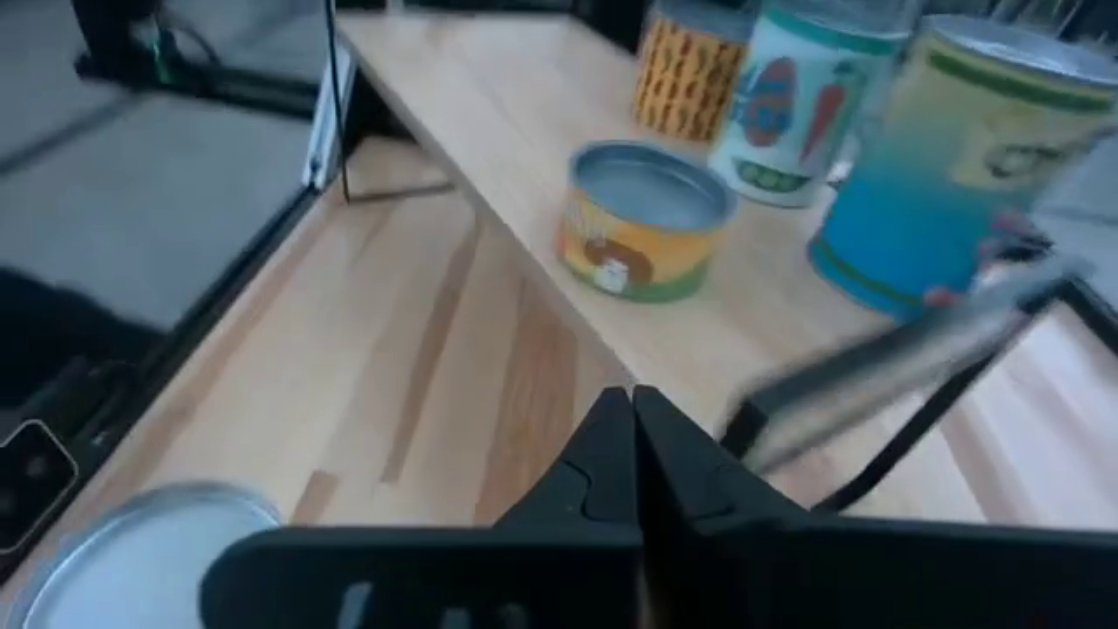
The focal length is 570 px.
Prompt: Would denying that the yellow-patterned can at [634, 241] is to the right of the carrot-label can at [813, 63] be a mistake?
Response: no

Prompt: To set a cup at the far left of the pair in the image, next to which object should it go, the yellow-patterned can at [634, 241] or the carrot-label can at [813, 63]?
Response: the yellow-patterned can

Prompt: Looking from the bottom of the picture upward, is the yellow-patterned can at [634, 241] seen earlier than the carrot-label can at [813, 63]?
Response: yes

